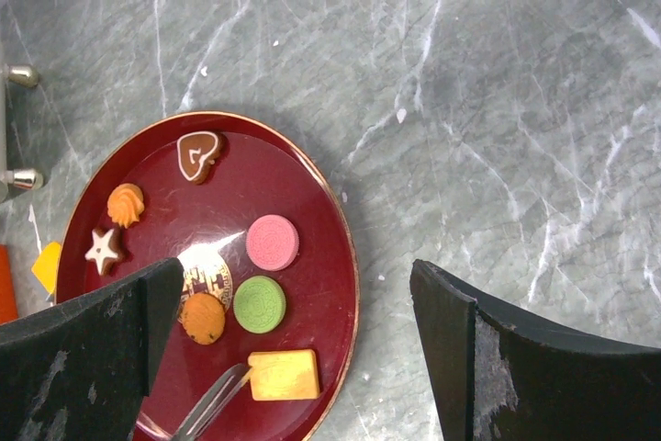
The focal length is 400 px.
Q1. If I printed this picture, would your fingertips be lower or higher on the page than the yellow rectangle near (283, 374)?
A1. In the picture, the fingertips appear higher than the yellow rectangle near (283, 374).

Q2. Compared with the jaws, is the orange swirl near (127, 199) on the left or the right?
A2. Pretty sure it's left.

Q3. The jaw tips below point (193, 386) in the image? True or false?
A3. False.

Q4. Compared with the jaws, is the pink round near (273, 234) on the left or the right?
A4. Pretty sure it's left.

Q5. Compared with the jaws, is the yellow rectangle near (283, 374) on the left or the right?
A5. Pretty sure it's left.

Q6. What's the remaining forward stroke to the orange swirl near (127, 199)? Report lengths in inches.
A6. Approx. 6.8 inches.

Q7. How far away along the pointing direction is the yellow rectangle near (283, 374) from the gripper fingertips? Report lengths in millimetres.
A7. 22 millimetres along the approach axis.

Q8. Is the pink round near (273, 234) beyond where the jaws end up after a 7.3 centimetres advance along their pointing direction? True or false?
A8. true

